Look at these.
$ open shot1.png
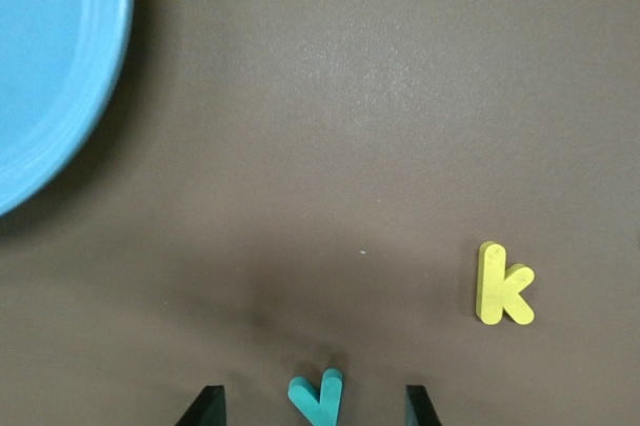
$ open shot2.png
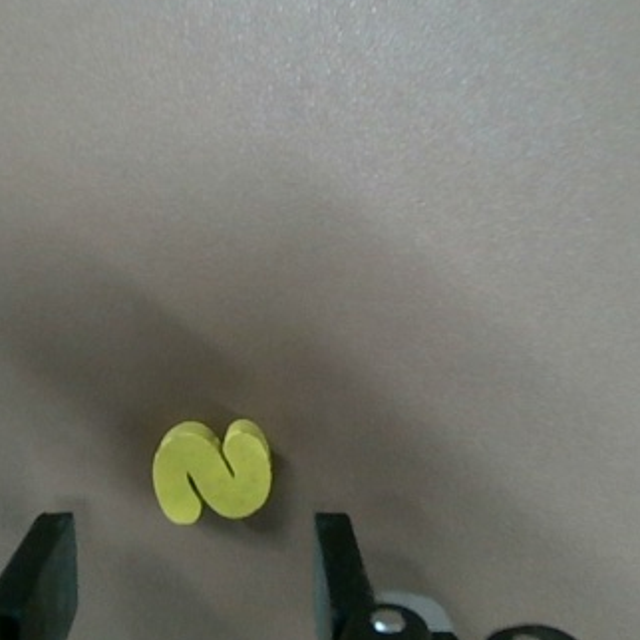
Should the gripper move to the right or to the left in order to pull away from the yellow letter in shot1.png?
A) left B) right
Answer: A
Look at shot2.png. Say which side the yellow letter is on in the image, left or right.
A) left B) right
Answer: A
